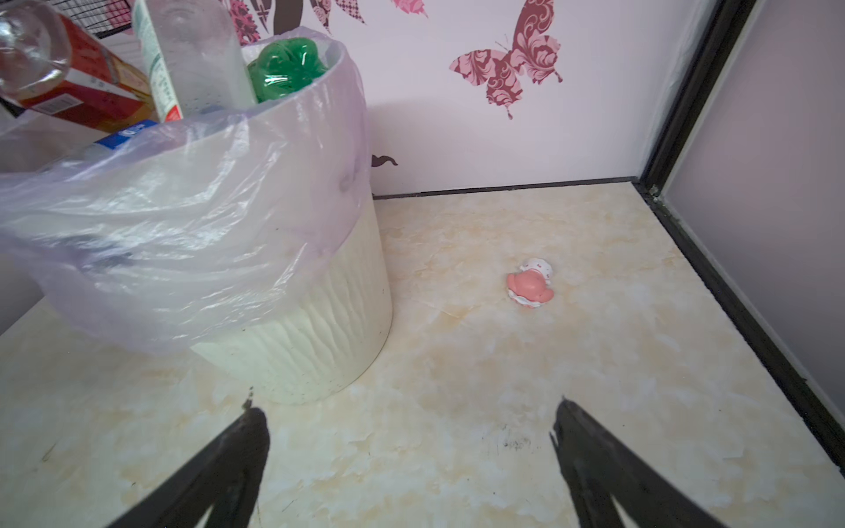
If the bottles stays put, which way does the bin at (320, 342) go to reach it, right or left? Left
With respect to the toy at (530, 283), what is the relative position of the bottles at (192, 54) along the camera's left/right, up/down and forward/back axes? Left by 12.4in / up by 6.7in / back by 7.0in
relative to the bin at (320, 342), is the bottles down or up in the photo Up
Is the toy small enough across to fit between gripper fingers set to 3in? (yes/no) Yes
